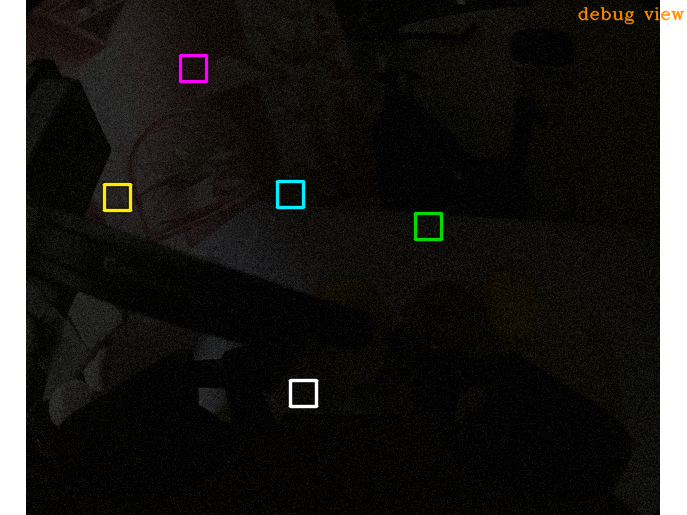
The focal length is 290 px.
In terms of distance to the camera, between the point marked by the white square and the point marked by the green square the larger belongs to the point marked by the green square.
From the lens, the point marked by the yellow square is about 72 centimetres away.
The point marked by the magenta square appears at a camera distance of 71 centimetres.
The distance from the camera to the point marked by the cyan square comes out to 108 centimetres.
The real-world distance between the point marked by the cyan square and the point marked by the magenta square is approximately 59 centimetres.
